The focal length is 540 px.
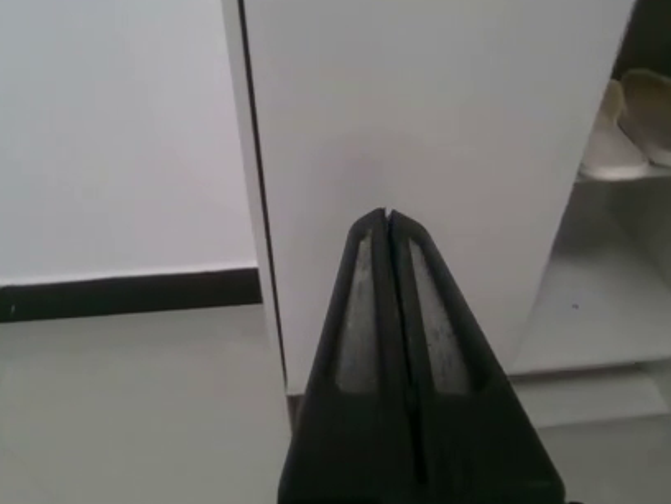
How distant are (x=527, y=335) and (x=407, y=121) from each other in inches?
14.65

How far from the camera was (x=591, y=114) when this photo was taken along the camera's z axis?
38.8 cm

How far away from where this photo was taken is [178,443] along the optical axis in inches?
27.26

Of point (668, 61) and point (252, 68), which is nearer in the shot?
point (252, 68)

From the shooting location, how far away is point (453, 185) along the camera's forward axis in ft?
1.357

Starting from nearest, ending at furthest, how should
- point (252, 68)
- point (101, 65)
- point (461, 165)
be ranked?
point (252, 68) → point (461, 165) → point (101, 65)

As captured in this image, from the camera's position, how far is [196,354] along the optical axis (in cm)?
78.5

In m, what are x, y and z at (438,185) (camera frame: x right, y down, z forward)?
(0.079, -0.051, 0.412)

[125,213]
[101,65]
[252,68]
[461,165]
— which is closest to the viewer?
[252,68]

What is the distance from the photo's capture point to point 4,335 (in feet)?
2.678

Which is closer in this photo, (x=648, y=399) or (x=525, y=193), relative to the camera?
(x=525, y=193)

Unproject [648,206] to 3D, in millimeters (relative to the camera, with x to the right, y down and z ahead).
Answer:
(423, -61, 718)

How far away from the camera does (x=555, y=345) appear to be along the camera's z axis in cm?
63.2

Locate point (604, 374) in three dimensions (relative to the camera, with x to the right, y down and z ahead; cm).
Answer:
(37.4, 17.0, 74.2)

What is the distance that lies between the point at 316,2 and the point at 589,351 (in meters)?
0.512

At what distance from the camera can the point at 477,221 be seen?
441mm

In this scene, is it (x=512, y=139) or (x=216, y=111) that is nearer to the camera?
(x=512, y=139)

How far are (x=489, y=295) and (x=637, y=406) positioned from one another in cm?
37.8

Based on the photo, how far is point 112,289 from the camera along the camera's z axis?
0.802m

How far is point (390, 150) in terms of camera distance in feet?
1.266

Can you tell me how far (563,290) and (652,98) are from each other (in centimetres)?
24.9

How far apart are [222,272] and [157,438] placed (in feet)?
0.804

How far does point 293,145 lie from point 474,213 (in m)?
0.160
